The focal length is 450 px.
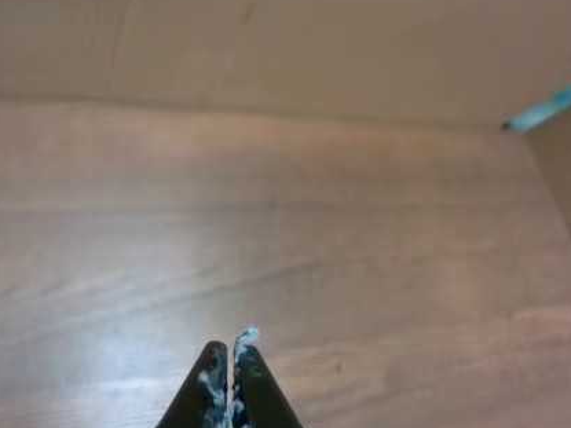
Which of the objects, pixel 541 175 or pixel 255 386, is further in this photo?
pixel 541 175

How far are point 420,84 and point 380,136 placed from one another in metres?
0.11

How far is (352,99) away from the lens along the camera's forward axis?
2.537 feet

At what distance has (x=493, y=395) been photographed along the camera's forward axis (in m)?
0.72

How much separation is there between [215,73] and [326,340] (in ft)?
1.32

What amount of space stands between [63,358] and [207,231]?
0.774 ft

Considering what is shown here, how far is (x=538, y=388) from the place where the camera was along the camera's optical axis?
765 millimetres

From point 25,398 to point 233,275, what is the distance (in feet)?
0.91

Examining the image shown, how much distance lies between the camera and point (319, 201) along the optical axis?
716 mm

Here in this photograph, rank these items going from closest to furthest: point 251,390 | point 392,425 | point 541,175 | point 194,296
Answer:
1. point 251,390
2. point 194,296
3. point 392,425
4. point 541,175

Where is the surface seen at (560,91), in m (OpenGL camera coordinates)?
(0.536, 0.241, -0.929)

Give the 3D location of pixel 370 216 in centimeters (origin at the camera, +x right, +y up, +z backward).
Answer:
(13.7, -0.4, -75.2)

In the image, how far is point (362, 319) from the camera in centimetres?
66.5

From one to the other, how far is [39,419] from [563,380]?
0.80 m

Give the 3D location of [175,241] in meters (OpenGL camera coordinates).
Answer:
(-0.146, -0.036, -0.581)

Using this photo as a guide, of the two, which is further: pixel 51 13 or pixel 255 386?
pixel 51 13

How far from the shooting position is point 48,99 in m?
0.58

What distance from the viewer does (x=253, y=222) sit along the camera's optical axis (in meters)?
0.65

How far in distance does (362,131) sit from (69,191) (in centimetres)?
51.4

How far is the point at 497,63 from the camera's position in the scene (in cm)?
78.0

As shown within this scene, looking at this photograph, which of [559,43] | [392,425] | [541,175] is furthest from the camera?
[541,175]

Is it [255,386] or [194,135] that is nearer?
[255,386]

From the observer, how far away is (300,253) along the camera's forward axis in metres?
0.66
